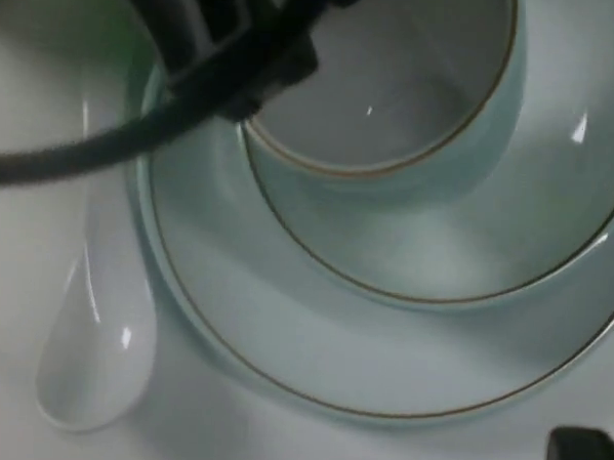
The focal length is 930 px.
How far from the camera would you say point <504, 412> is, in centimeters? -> 31.3 cm
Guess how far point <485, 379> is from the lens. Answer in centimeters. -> 30.6 cm
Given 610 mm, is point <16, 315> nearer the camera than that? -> yep
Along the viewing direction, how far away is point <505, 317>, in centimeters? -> 31.2 cm
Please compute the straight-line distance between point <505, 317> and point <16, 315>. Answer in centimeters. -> 17.1 cm
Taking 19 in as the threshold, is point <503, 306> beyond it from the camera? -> nope
